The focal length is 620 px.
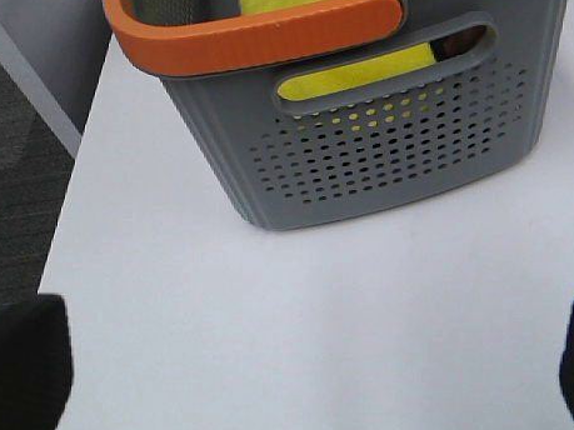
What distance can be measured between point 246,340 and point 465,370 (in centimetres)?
13.9

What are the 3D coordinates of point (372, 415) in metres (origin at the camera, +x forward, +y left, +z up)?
(0.364, -0.049, -0.115)

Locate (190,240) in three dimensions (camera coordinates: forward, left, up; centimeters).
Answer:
(46.9, 7.2, -1.9)

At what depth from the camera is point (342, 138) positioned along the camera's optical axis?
360 millimetres

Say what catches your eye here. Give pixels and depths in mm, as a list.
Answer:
- grey basket [360, 115]: 346 mm

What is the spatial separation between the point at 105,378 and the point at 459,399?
0.747 ft

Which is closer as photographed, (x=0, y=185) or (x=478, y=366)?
(x=478, y=366)

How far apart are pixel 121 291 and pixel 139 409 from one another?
9.0 centimetres

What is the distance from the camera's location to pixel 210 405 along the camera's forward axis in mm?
394

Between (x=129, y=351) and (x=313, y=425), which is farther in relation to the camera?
(x=129, y=351)

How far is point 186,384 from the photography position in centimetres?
40.6

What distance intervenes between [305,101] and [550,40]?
0.139 metres

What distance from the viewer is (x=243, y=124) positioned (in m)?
0.338

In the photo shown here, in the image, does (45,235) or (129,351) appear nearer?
(129,351)

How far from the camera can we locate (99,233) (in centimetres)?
49.7

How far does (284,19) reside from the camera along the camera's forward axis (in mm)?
276

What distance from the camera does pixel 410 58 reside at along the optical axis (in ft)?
1.317

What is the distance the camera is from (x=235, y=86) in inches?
12.26
